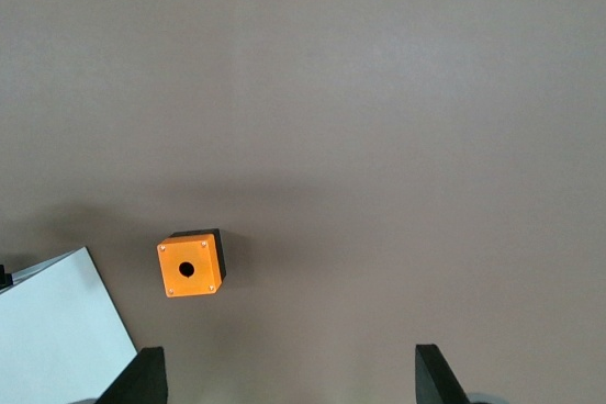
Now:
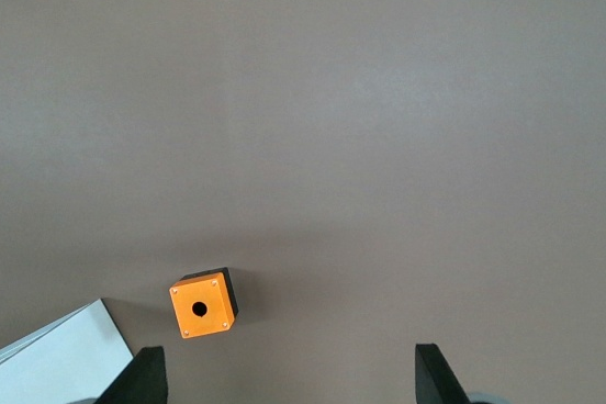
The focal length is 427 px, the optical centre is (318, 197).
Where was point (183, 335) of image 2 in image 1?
[168, 294]
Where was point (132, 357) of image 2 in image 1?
[113, 308]
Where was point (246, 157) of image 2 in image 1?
[249, 116]
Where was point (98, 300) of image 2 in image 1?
[82, 248]
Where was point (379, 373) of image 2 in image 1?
[361, 350]
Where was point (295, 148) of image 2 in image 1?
[302, 113]
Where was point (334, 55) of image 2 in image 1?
[355, 16]
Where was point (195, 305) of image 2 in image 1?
[183, 265]
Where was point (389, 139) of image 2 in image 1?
[402, 114]
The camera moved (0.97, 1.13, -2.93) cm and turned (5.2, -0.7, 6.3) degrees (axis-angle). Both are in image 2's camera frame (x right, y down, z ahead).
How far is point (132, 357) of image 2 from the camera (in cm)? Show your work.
Same point in image 1: (113, 308)
Lens distortion: small
Without the rotation = (113, 308) rotated by (-5.2, 0.7, -6.3) degrees = (129, 372)
Disparity in y = 372 − 357 = 15 px
Pixels from centre = 372 − 197 = 175 px
Depth = (focal length × move down − pixels from centre × move ahead) / disparity = (427 × 1.13 − 175 × (-2.93)) / 15 = (482.51 − (-512.75)) / 15 = 995.26 / 15 = 66.4 cm
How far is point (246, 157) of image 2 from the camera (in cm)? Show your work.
Same point in image 1: (249, 116)
Lens distortion: small
Without the rotation = (249, 116) rotated by (-5.2, 0.7, -6.3) degrees = (249, 163)
Disparity in y = 163 − 157 = 6 px, too small to triangulate
Depth by eye ≈ 64.2 cm
